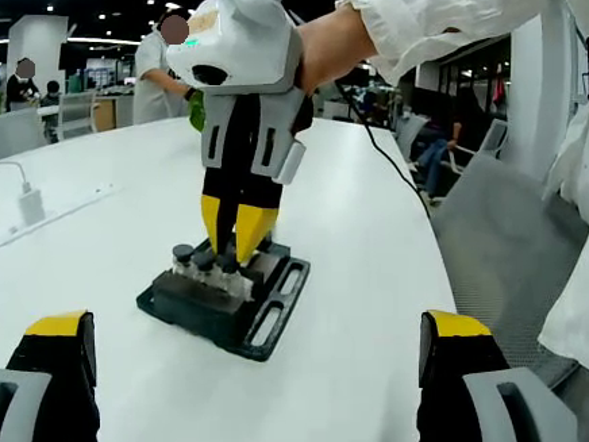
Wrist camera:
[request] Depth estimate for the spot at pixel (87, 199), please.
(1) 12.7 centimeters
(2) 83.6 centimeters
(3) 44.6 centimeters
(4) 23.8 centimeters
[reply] (3) 44.6 centimeters
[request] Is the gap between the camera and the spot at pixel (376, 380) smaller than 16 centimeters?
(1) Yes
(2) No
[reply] (2) No
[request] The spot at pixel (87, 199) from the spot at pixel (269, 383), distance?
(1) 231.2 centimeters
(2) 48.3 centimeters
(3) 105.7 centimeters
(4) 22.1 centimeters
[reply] (2) 48.3 centimeters
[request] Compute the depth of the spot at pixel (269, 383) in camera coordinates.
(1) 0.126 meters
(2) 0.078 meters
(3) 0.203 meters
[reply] (3) 0.203 meters
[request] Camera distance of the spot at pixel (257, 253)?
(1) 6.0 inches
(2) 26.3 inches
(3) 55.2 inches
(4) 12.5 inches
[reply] (4) 12.5 inches
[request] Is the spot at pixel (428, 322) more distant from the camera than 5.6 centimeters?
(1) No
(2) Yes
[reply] (2) Yes
